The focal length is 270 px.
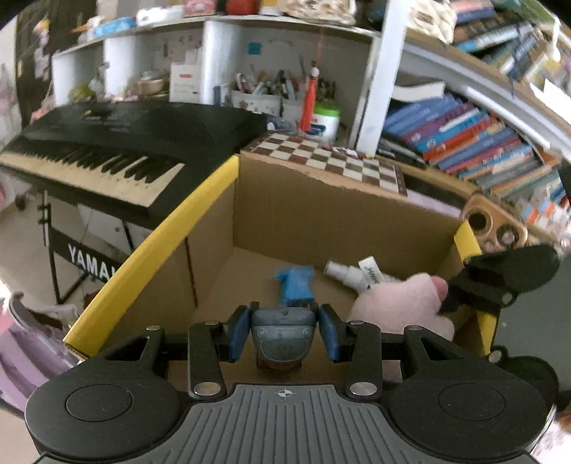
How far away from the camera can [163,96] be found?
654 mm

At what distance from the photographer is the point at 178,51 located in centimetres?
69.3

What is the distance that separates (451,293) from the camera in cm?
15.8

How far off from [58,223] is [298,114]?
1509mm

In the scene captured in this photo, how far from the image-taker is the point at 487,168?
1.641 ft

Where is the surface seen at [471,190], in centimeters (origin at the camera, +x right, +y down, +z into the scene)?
(43.4, -13.1, 50.9)

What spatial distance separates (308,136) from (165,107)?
1.181 ft

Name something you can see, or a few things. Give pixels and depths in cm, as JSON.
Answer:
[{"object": "black Yamaha keyboard", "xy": [107, 143], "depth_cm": 44.5}, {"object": "chessboard", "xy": [332, 161], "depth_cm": 43.9}]

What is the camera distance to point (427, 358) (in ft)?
0.226

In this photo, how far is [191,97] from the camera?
605 millimetres

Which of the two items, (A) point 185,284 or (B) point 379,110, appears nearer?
(A) point 185,284

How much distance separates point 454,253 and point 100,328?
0.924ft

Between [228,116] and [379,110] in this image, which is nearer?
[379,110]

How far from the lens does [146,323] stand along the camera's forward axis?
0.150m

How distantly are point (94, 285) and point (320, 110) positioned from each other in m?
1.141

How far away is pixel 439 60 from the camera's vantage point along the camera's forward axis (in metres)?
0.417

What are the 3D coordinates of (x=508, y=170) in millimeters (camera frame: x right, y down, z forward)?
(560, -193, 478)

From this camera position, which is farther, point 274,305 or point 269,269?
point 269,269
